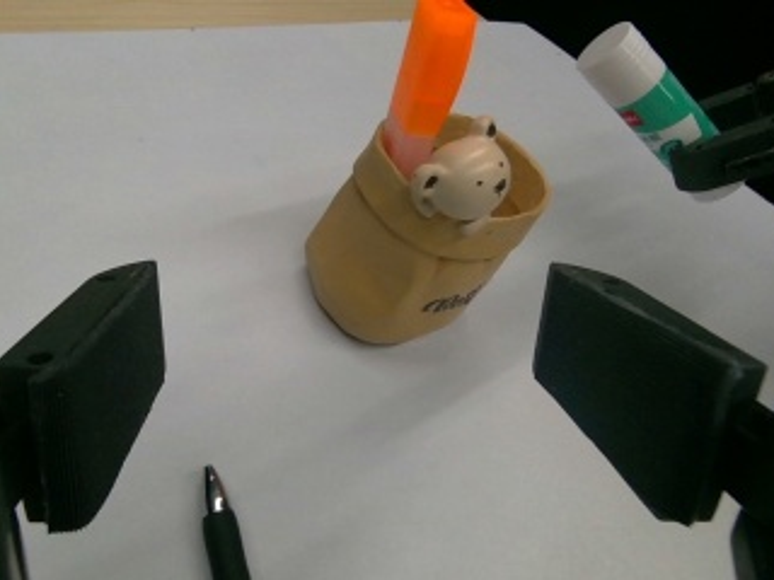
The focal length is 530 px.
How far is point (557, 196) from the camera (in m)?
0.360
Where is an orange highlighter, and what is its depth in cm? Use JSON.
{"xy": [443, 27], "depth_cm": 15.5}
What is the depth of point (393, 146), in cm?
18.9
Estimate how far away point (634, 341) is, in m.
0.082
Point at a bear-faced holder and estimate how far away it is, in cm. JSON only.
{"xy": [400, 264], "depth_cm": 19.7}
